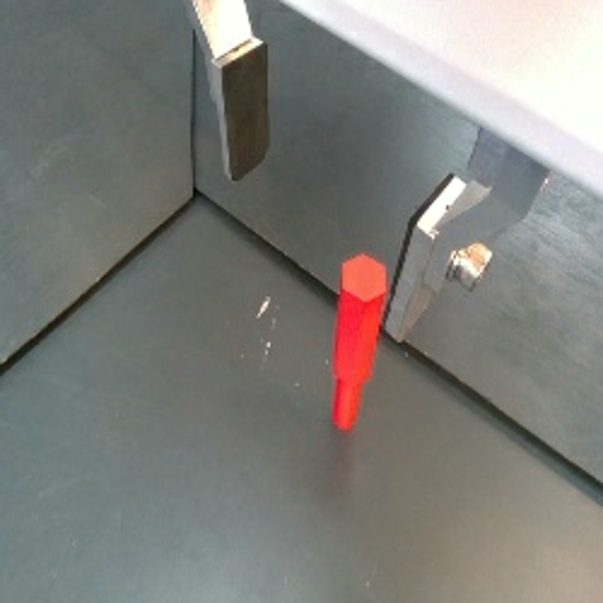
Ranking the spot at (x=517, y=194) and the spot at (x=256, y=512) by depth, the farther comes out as the spot at (x=256, y=512).
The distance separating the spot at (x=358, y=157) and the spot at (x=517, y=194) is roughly 20.2 cm.
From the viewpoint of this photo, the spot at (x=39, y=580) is 19.7 cm away.
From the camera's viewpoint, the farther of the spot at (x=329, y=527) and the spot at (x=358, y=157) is the spot at (x=358, y=157).
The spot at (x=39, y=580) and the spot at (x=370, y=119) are 29.8 cm apart.
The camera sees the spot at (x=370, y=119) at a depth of 28.0 cm.
